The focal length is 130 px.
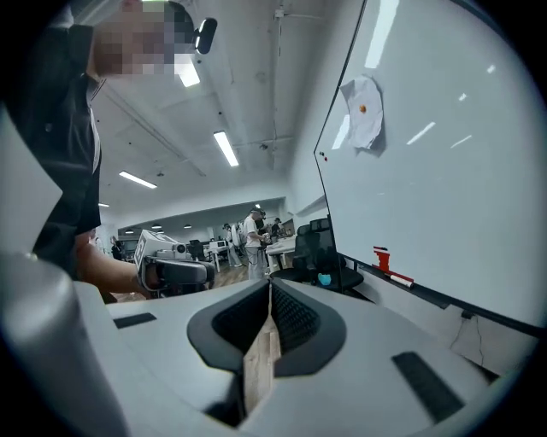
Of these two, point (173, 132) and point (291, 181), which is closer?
point (173, 132)

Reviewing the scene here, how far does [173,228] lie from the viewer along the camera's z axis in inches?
209.45

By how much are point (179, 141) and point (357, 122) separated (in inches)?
143.65

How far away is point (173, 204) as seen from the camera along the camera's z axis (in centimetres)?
446.0

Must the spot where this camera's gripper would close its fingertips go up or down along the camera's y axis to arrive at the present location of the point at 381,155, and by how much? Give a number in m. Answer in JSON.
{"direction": "up", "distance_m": 0.282}

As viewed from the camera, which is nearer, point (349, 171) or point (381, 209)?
point (381, 209)

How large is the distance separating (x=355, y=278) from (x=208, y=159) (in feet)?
14.54

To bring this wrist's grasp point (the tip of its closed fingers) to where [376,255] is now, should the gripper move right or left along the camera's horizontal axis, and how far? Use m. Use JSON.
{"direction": "right", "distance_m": 0.483}

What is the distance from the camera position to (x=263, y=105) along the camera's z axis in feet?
6.50

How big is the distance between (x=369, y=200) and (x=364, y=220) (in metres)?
0.12

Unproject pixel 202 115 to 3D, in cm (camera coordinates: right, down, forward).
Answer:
(-141.7, -204.5, 200.2)

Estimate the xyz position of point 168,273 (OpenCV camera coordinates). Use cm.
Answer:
(-15.1, 8.1, 14.8)

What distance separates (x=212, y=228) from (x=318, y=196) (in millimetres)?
4819

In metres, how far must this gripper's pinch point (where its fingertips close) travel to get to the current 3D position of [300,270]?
1.74

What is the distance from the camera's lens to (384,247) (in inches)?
17.35

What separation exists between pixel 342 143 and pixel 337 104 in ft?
0.72

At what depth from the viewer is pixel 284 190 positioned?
4.58m

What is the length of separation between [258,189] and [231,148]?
2.17 metres

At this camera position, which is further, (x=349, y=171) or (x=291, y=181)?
(x=291, y=181)

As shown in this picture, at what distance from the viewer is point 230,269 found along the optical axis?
4339 millimetres

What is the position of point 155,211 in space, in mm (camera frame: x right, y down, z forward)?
(-5042, -266, 4412)

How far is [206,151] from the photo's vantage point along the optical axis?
3.16 metres

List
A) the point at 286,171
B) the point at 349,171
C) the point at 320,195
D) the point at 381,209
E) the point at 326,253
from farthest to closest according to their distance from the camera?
the point at 286,171, the point at 320,195, the point at 326,253, the point at 349,171, the point at 381,209

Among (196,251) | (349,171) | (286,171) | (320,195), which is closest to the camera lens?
(349,171)

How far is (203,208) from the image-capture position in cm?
452.2

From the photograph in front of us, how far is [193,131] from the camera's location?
2.33 meters

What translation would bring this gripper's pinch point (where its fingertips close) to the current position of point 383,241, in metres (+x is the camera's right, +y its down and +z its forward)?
(0.471, 0.051, 0.340)
